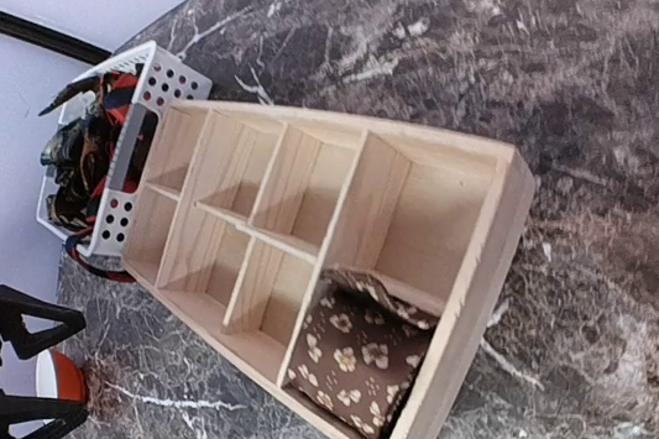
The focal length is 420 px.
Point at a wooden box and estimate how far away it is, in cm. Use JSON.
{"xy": [262, 196], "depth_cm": 26.9}
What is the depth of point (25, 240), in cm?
61.4
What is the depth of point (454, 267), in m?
0.227
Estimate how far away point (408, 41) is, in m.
0.263
